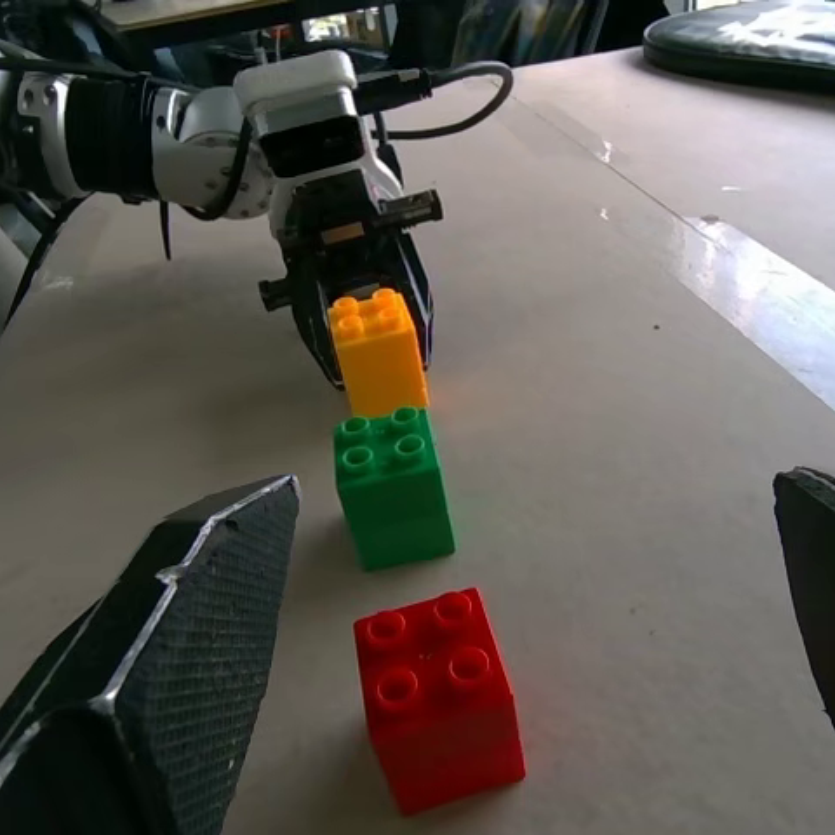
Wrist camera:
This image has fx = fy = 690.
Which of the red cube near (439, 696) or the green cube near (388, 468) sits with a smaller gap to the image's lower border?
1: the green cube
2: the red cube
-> 2: the red cube
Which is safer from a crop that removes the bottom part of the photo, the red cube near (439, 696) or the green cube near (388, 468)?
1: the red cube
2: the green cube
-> 2: the green cube
